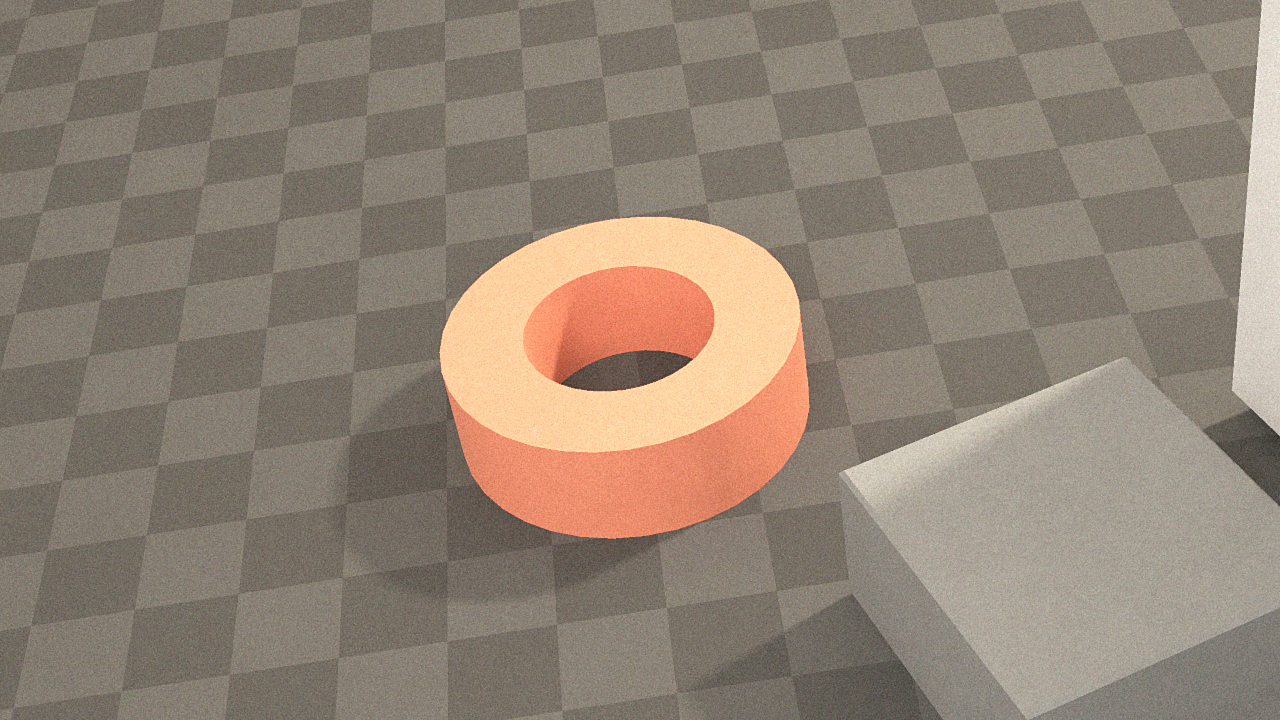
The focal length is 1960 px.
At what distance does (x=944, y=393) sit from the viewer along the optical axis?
0.33 m

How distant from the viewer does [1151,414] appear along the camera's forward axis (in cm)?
28.0

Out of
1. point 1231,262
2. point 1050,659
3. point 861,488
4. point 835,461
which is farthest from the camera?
point 1231,262

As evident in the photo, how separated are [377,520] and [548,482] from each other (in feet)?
0.11

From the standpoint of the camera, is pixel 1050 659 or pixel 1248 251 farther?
pixel 1248 251

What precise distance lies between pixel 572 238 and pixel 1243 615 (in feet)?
0.46

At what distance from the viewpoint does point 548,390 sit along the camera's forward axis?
1.027 feet

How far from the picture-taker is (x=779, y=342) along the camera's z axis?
0.31 metres

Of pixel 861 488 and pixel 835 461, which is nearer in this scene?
pixel 861 488

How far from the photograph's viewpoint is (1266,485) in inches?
11.89

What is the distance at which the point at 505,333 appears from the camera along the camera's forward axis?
1.068 ft

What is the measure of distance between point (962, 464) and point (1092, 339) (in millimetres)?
66

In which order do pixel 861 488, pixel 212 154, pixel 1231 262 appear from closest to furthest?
1. pixel 861 488
2. pixel 1231 262
3. pixel 212 154

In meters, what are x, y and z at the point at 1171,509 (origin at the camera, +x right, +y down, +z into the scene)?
(0.072, 0.020, 0.265)

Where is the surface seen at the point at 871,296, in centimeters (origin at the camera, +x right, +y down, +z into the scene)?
(4.1, -1.1, 35.0)

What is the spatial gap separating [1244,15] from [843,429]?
0.472ft

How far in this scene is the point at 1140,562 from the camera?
0.850ft

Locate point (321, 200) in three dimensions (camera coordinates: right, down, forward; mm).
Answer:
(-64, -32, 396)

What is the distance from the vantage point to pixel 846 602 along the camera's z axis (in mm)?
296

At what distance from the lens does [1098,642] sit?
0.25 m

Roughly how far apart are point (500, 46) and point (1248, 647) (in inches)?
9.26
